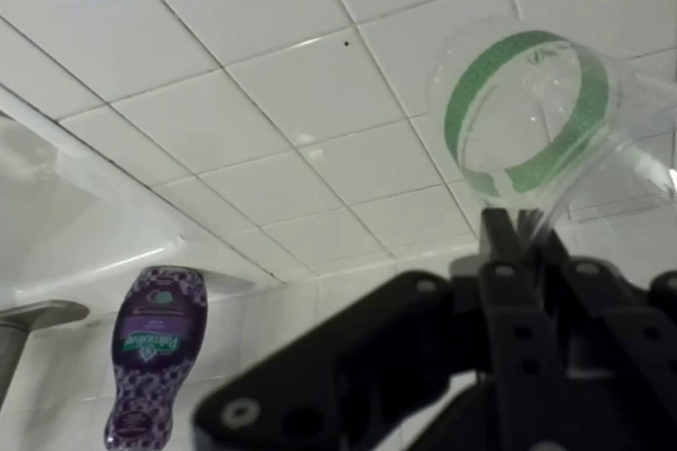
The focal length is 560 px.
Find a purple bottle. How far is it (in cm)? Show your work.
Location: (160, 321)
Edges: (112, 352), (190, 370)
Span in the image = sqrt((190 - 112)^2 + (370 - 352)^2) = 80 px
Real span ≈ 9.1 cm
Distance = focal length * real span / span in the image = 560 * 9.1 / 80 = 63.7 cm
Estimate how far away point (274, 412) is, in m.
0.085
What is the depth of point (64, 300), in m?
0.804
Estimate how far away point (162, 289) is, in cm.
70.1
